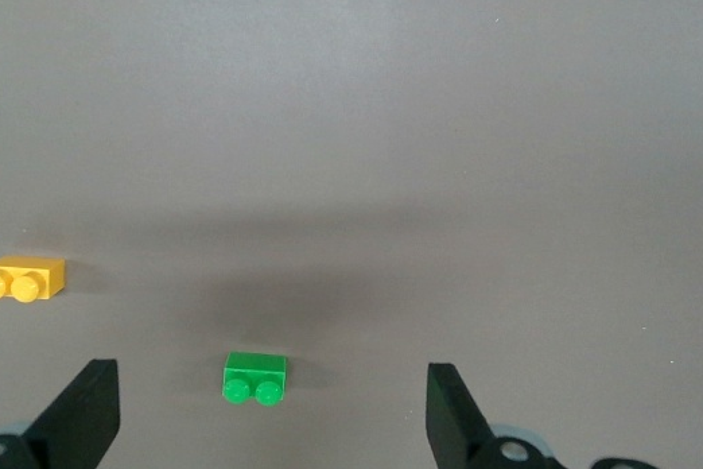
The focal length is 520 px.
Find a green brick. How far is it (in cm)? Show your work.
Pixel: (253, 376)
Endpoints: (222, 376), (285, 381)
Size in pixels = sqrt((285 - 222)^2 + (381 - 376)^2) = 63 px
Physical size: about 6.4 cm
Depth = focal length * physical size / size in pixels = 520 * 6.4 / 63 = 52.8 cm
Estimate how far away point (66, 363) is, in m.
0.560
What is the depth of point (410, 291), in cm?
56.3
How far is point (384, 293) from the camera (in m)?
0.562
